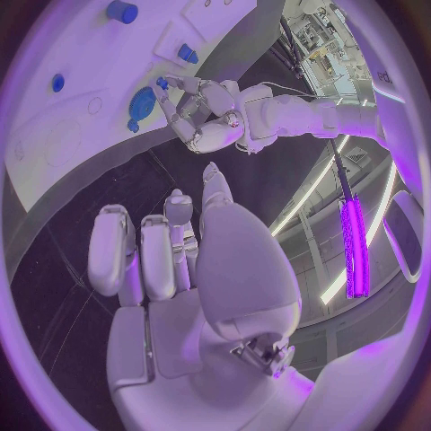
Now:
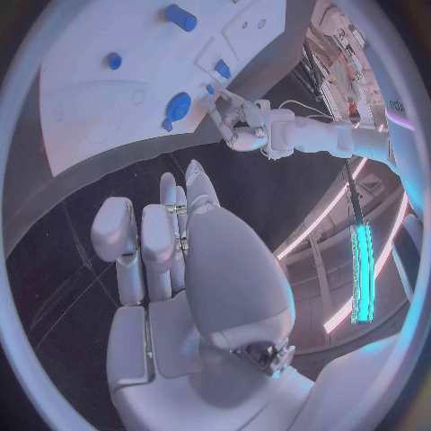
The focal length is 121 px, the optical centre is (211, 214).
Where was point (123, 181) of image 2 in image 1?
[103, 189]
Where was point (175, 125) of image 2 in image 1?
[142, 124]
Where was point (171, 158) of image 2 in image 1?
[151, 155]
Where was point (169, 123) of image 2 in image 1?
[134, 123]
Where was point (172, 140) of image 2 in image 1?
[144, 139]
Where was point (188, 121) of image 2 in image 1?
[156, 116]
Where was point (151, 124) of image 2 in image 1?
[115, 129]
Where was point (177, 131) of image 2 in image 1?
[146, 129]
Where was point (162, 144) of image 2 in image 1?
[133, 145]
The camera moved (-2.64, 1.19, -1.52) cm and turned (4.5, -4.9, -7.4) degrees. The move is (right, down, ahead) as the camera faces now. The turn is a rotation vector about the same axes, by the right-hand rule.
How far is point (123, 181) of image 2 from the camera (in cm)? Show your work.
Same point in image 1: (103, 189)
Lens distortion: too large to triangulate
Depth by eye ≈ 59.1 cm
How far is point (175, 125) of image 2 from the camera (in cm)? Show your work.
Same point in image 1: (142, 124)
Lens distortion: too large to triangulate
Depth by eye ≈ 28.0 cm
